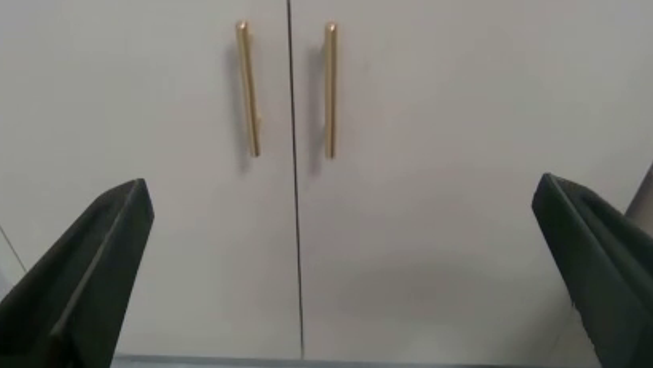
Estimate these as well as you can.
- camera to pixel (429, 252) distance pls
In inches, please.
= 27
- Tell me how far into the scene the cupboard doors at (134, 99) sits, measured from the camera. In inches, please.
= 21
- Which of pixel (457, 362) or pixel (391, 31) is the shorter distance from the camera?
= pixel (391, 31)
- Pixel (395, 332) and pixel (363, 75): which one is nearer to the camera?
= pixel (363, 75)
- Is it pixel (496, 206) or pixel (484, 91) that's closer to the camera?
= pixel (484, 91)
